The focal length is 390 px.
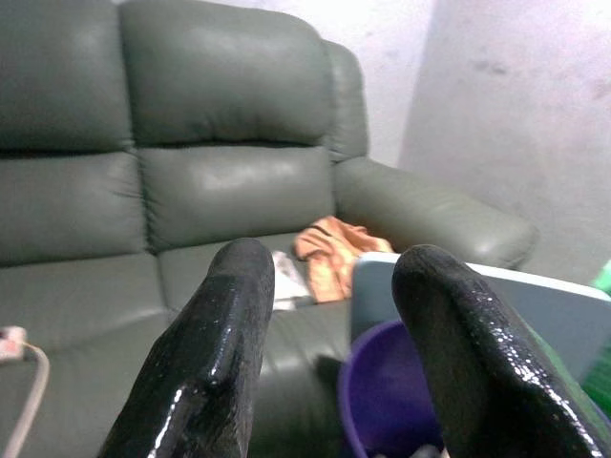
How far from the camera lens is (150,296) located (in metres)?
0.762

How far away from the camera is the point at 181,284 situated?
801mm

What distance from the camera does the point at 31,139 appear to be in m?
0.837

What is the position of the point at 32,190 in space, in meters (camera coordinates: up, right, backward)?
(0.079, -0.604, -0.835)

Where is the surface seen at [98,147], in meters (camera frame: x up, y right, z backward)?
(0.184, -0.491, -0.892)

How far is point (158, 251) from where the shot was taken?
935mm

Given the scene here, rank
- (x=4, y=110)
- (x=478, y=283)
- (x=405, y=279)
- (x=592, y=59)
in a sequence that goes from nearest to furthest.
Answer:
(x=478, y=283), (x=405, y=279), (x=4, y=110), (x=592, y=59)

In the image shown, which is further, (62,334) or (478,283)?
(62,334)

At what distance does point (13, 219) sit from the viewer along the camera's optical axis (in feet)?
2.678

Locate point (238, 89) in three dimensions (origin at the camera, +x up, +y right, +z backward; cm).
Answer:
(33.9, -17.9, -95.3)

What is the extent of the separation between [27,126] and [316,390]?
808 mm

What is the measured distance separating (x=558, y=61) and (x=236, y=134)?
915 mm

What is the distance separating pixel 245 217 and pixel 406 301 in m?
0.914

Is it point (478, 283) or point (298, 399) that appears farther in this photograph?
point (298, 399)

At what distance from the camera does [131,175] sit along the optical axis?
0.922 m

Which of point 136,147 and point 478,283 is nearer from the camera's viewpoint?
point 478,283

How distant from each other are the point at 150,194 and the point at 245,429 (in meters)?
0.944

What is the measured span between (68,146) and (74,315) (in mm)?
402

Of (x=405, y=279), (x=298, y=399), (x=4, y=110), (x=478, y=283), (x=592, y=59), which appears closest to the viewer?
(x=478, y=283)

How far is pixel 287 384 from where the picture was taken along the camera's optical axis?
0.614 metres

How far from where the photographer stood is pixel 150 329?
672 millimetres

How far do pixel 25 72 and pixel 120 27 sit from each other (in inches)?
8.95

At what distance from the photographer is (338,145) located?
1180mm
